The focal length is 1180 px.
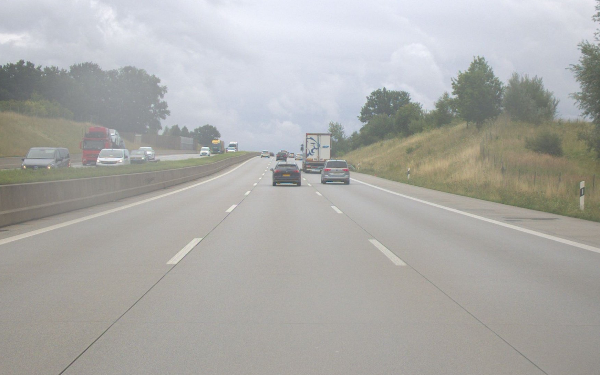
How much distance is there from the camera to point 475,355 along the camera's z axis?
959 cm

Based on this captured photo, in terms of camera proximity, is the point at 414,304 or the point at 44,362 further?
the point at 414,304

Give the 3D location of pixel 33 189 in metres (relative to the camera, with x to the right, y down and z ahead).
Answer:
(-6.87, 0.06, 30.42)

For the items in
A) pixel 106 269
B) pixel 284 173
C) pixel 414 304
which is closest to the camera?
pixel 414 304

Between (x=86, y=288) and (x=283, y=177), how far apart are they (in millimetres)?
55120

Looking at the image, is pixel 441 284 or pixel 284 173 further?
pixel 284 173

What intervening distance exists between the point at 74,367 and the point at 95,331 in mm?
1854

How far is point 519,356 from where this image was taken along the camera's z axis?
9.55 metres

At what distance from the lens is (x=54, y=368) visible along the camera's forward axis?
344 inches

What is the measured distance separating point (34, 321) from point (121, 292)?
102 inches

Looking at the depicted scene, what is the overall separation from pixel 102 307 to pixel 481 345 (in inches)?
169

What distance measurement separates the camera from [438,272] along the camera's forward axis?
16.9 meters

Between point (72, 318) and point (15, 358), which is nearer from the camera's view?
point (15, 358)

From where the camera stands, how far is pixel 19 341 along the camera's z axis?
10035 millimetres

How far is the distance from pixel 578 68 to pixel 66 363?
4955cm

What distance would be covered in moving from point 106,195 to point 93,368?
33.4m

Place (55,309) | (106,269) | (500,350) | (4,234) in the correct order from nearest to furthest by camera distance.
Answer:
(500,350) < (55,309) < (106,269) < (4,234)

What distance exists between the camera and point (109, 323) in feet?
36.9

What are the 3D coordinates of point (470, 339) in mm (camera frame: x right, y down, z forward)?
(1503, 1331, 10413)

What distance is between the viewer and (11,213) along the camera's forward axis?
2795cm

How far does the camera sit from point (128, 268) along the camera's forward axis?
1698 cm

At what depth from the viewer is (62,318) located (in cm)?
1152

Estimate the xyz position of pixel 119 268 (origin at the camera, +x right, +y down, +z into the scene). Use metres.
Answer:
(-2.59, 1.16, 16.96)
